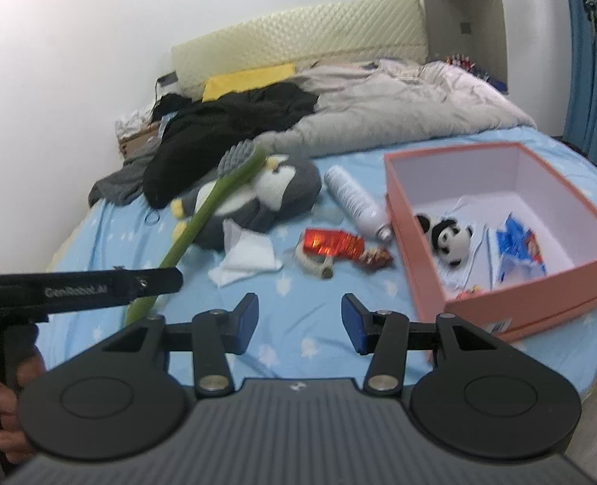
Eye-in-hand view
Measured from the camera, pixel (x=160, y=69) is 5.8 ft away.
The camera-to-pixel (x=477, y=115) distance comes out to 2.4 ft.
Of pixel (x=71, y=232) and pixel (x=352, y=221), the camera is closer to pixel (x=352, y=221).
